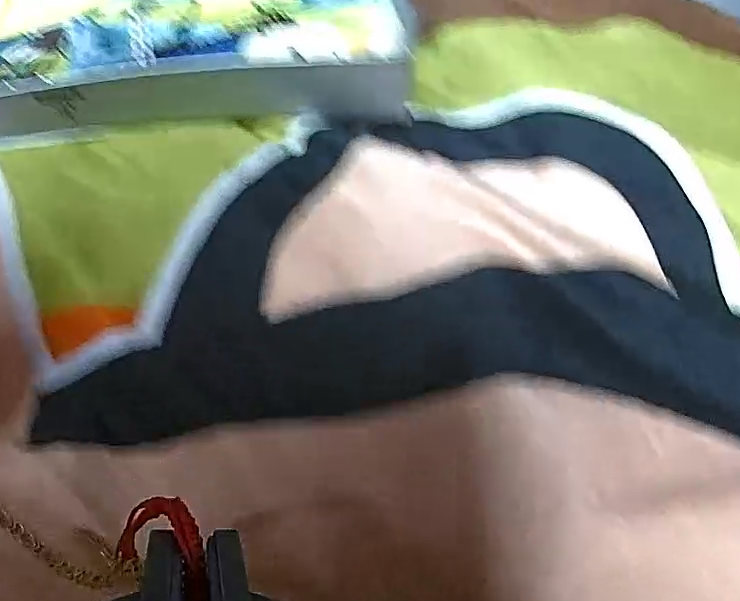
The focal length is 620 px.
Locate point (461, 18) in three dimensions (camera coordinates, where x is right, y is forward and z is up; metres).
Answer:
(0.069, 0.370, 0.182)

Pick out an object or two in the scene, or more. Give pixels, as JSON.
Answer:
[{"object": "gold chain", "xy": [41, 547]}, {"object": "red cord", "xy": [177, 519]}]

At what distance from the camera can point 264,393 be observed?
212 millimetres

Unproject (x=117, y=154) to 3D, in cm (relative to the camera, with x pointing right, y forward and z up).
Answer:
(-11.4, 26.7, 7.2)

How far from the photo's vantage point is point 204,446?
20.3 cm

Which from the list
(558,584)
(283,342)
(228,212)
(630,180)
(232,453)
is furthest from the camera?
(630,180)

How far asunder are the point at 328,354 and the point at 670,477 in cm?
12.7

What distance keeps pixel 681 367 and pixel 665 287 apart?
0.042m

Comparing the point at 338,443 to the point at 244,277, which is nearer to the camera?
the point at 338,443

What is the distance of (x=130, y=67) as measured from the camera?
0.825 ft

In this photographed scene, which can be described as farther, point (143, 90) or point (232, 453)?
point (143, 90)

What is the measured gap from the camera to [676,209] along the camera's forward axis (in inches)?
10.49

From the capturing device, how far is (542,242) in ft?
0.812

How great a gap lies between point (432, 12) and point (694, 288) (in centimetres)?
25.2

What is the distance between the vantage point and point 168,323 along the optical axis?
0.223 metres

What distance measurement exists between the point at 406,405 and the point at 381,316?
0.120ft

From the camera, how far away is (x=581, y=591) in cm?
16.0

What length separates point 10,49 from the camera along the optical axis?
0.373 m
